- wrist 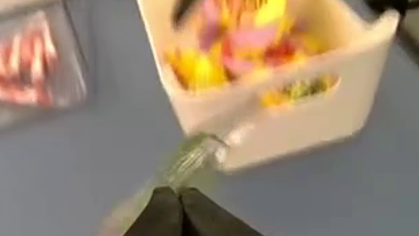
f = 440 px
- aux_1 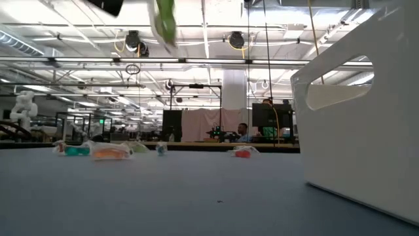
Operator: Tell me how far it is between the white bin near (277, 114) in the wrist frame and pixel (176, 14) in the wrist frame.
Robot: Approximately 5.1 in.
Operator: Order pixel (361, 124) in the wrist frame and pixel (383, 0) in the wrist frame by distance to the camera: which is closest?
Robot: Going with pixel (361, 124) in the wrist frame.
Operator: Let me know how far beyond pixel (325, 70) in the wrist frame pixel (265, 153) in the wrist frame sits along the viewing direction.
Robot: Around 1.5 in deeper.
